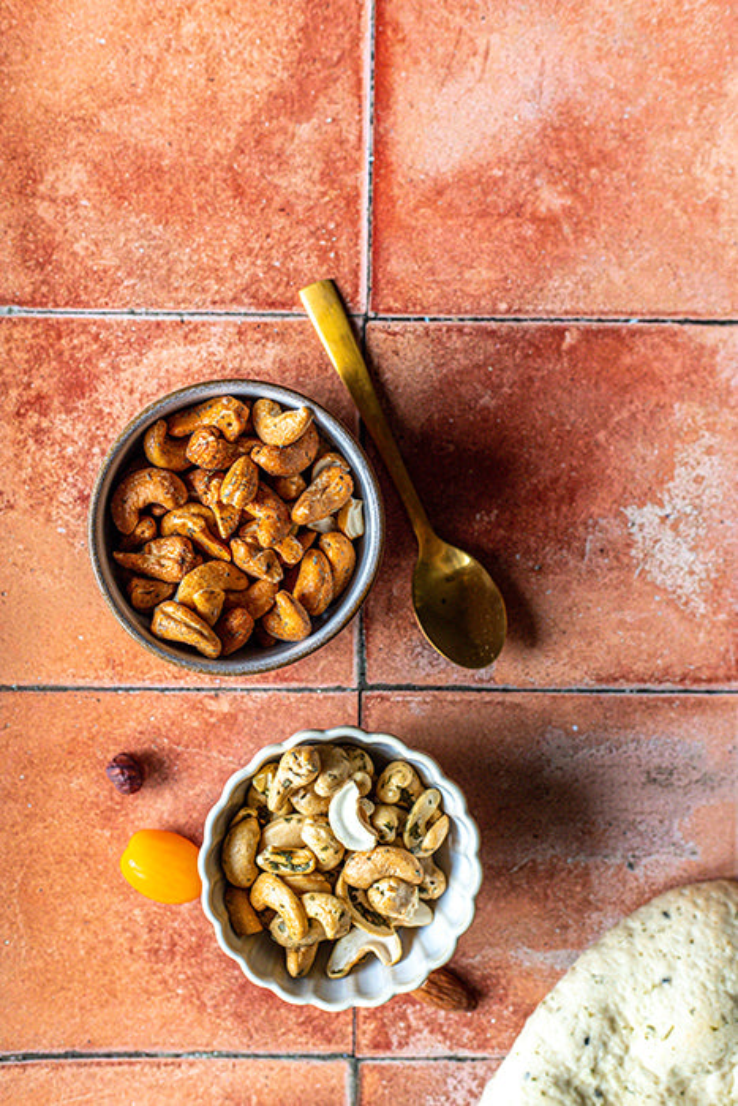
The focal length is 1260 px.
Input: Depth of the brass spoon at 440,564 from the viewer, in cm?
Output: About 43.6 cm.
Input: Give me the range from the camera to the yellow cherry tomato at 161,866. Use cm.
Output: About 44.1 cm.
Input: Distance from camera to the pile of cashews at 234,525: does it exceed 20 cm?
Output: Yes.
Input: How far is the white fluted ceramic bowl at 370,969 from me, looking through this camera, in cm?
Output: About 41.6 cm.
Input: Need depth of the surface at 337,327 from the camera. Use cm.
Output: About 43.6 cm.
Input: I want to know how far the roasted cashew nut at 161,558 is from the camera. Use cm.
Output: About 39.8 cm.
Input: distance camera the surface at 421,931
Use cm.
Output: About 41.6 cm.
